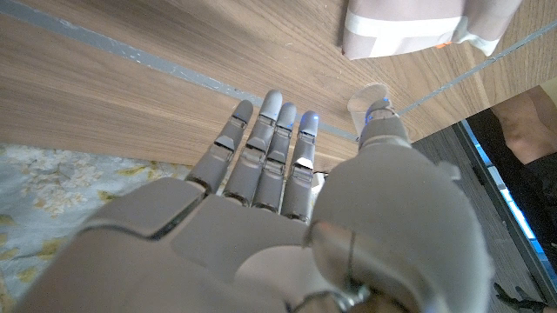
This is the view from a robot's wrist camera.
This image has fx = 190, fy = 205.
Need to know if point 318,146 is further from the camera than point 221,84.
Yep.
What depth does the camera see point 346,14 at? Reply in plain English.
The depth is 22.3 cm.
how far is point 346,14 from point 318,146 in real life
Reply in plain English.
Close to 30.9 cm.
